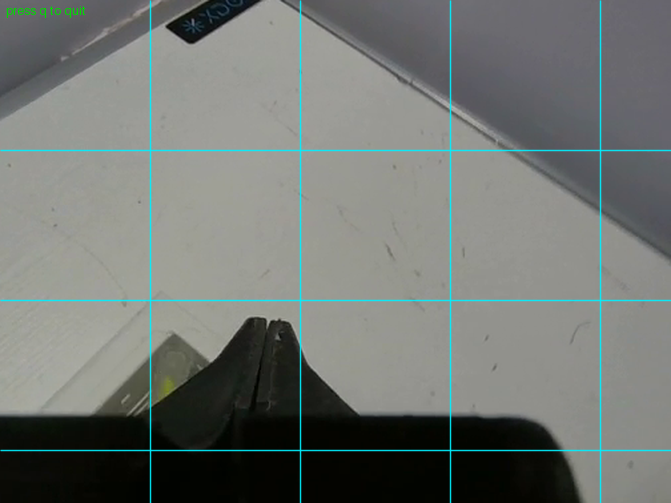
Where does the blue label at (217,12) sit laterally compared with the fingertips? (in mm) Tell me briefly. 63 mm to the left, roughly.
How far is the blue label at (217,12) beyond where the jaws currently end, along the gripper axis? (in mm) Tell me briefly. Looks like 415 mm.
